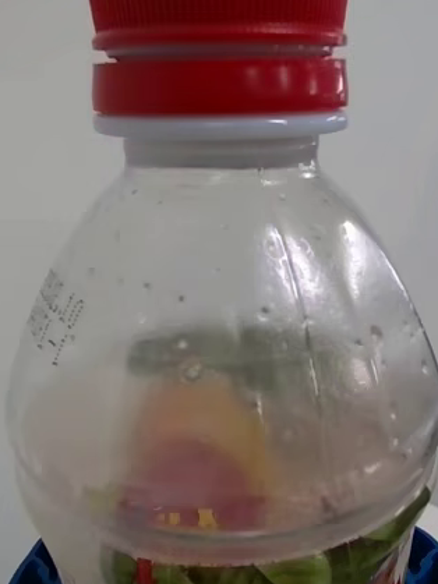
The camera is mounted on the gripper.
[INFO] the surface at (x=381, y=176) / the surface at (x=382, y=144) distance: 1 inch
[INFO] camera depth of the surface at (x=409, y=18): 19 inches
[INFO] distance camera to the surface at (x=394, y=116): 20 inches
[INFO] depth at the surface at (x=381, y=176): 20 inches
[INFO] distance to the surface at (x=424, y=88) minus distance to the surface at (x=366, y=145): 3 inches
[INFO] the surface at (x=424, y=88) / the surface at (x=409, y=18) distance: 3 inches
